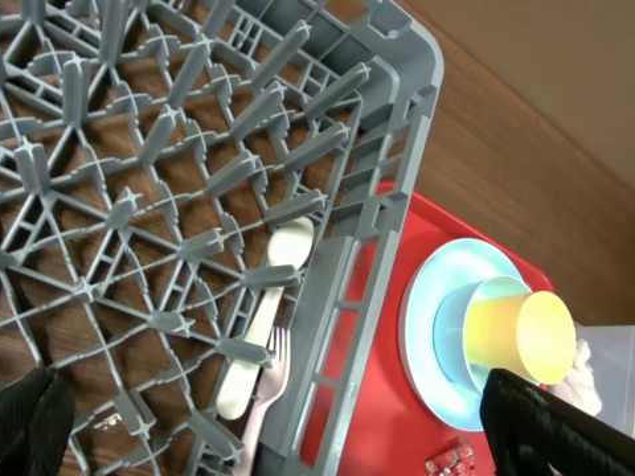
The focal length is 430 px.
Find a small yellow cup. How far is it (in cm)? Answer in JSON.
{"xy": [519, 325], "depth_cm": 34.2}
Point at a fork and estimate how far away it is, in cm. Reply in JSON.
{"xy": [271, 394], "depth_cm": 30.6}
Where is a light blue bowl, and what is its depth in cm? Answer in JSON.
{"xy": [468, 374], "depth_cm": 37.6}
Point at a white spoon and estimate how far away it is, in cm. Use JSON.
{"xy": [290, 245], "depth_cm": 33.4}
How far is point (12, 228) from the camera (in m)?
0.264
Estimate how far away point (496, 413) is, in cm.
8.9
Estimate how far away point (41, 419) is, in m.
0.084
